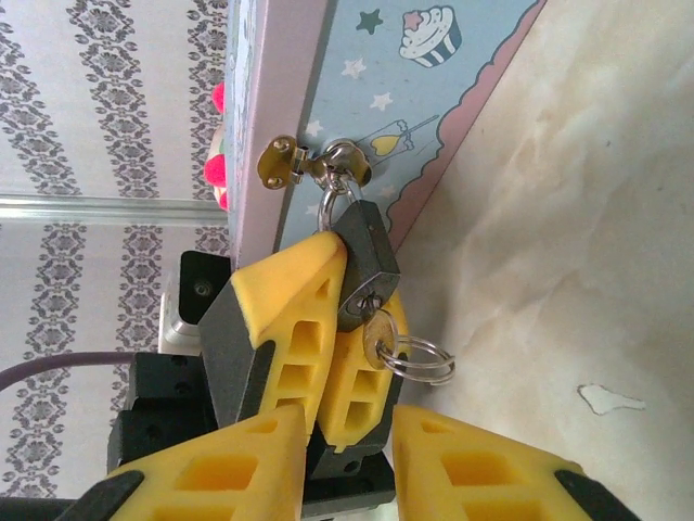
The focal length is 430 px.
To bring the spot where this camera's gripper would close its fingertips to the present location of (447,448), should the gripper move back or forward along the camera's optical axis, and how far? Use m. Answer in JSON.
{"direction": "back", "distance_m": 0.022}

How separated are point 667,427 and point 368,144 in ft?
0.360

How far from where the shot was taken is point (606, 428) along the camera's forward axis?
0.097 m

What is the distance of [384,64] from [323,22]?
0.85 inches

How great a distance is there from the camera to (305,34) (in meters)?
0.108

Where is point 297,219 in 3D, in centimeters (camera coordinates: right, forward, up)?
(-2.0, 17.1, 1.8)

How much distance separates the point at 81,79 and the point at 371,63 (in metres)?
0.614

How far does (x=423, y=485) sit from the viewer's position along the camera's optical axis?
2.46 inches

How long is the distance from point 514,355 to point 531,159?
57 mm

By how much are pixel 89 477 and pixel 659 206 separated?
80.0 centimetres

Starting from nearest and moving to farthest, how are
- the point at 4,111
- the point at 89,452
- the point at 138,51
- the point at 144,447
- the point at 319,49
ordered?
the point at 319,49 < the point at 144,447 < the point at 138,51 < the point at 4,111 < the point at 89,452

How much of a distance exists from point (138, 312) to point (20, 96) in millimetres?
378

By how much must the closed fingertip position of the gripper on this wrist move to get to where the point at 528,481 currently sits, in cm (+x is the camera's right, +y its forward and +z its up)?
(2.6, -3.2, 0.4)

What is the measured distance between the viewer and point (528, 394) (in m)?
0.122

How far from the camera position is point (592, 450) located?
101 millimetres

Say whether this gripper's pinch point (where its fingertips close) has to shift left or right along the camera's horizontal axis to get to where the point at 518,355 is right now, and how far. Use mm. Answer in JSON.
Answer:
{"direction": "right", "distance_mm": 50}

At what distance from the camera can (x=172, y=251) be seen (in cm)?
84.2

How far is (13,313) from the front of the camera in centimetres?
71.2

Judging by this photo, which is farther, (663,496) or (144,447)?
(144,447)

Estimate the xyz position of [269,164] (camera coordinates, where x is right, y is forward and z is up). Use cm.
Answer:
(-2.5, 13.7, 3.2)

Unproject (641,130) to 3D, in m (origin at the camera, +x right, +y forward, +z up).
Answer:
(0.062, 0.089, 0.028)

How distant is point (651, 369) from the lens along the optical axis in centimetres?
8.8

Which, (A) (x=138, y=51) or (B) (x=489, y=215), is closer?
(B) (x=489, y=215)

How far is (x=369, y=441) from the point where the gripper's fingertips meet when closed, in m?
0.055

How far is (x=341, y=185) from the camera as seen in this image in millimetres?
141

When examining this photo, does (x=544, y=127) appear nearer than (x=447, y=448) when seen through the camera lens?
No

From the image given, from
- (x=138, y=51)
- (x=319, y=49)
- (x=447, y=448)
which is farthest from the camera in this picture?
(x=138, y=51)
